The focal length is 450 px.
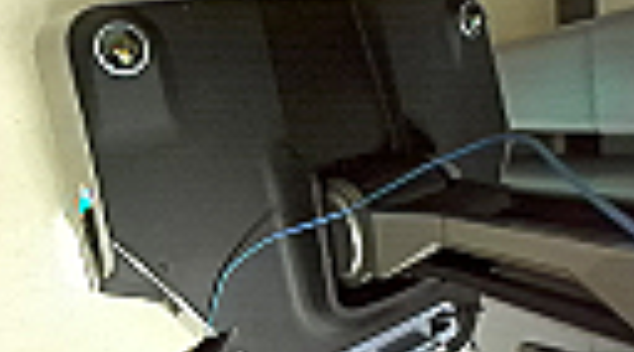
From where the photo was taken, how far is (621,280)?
27.4 centimetres

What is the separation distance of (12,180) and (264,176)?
426mm

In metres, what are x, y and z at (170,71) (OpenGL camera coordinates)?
(-0.164, 0.117, -0.494)

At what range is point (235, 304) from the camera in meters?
0.514

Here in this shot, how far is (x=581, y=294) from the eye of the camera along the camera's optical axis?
318mm

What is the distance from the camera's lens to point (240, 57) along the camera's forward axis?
532mm

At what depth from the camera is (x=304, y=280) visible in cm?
55.0

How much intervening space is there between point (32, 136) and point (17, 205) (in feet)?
0.359

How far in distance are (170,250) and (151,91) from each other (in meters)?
0.175

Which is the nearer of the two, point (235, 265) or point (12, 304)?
point (235, 265)

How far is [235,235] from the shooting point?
0.516 metres

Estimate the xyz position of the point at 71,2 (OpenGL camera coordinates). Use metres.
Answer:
(-0.389, 0.275, -0.686)

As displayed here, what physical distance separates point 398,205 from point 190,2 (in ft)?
1.081

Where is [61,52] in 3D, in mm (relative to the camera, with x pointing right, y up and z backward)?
(-261, 127, -444)

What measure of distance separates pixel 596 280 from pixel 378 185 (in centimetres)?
24.8

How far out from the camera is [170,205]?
48.8 centimetres

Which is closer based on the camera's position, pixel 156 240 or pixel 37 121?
pixel 156 240

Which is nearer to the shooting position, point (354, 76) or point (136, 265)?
point (136, 265)

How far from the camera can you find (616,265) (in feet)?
0.906

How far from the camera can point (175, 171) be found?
492mm

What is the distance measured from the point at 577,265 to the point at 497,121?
0.500 m
